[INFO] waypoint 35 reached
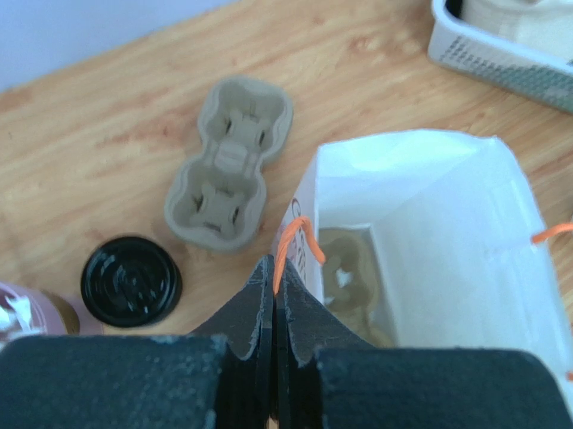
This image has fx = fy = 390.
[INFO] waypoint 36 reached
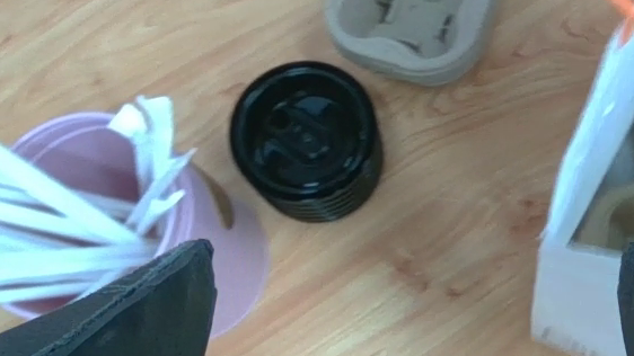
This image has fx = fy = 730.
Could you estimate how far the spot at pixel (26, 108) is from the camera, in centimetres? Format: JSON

{"result_cm": 58.5}

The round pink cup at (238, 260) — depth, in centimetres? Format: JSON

{"result_cm": 45.1}

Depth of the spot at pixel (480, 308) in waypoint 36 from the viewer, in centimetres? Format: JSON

{"result_cm": 46.9}

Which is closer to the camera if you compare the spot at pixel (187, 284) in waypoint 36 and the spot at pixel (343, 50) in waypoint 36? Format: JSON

{"result": "spot at pixel (187, 284) in waypoint 36"}

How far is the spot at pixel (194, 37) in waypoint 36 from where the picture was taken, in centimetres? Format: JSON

{"result_cm": 57.0}

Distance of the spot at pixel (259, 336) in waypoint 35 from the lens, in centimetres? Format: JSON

{"result_cm": 7.5}

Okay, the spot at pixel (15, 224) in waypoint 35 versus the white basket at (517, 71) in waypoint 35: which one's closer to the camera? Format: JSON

{"result": "spot at pixel (15, 224) in waypoint 35"}

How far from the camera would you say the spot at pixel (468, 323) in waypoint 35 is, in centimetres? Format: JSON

{"result_cm": 27.7}

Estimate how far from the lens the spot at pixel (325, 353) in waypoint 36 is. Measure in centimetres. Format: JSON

{"result_cm": 48.4}

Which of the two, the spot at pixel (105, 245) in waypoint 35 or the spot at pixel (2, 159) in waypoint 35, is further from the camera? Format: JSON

{"result": "spot at pixel (2, 159) in waypoint 35"}

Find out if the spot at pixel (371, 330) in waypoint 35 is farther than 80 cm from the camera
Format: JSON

{"result": false}

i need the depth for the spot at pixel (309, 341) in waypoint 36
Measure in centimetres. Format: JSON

{"result_cm": 48.9}

